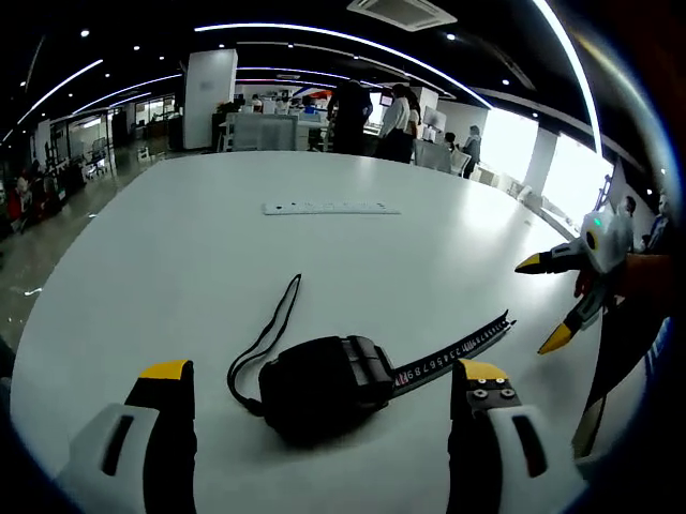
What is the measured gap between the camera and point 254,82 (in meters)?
4.175

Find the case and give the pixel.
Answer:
[323, 389]

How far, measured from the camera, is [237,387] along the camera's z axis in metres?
0.149

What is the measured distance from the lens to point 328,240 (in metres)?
0.333

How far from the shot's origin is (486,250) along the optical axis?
38.7 cm

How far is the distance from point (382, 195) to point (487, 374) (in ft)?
1.617

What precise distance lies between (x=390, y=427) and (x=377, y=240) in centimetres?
27.1

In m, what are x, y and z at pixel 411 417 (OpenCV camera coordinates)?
(0.066, 0.133, 0.144)

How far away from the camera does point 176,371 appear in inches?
2.94

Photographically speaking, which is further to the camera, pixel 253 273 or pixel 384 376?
pixel 253 273

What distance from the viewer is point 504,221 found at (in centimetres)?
57.4

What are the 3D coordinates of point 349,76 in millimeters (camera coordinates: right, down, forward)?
(464, -4624, 4334)

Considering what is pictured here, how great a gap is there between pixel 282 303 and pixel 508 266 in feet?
1.421

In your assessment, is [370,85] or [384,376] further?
[370,85]

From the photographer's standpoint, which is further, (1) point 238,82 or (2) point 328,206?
(1) point 238,82

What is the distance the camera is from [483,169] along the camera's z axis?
3361mm

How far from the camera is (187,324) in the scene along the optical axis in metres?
0.184

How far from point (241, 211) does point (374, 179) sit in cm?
40.6
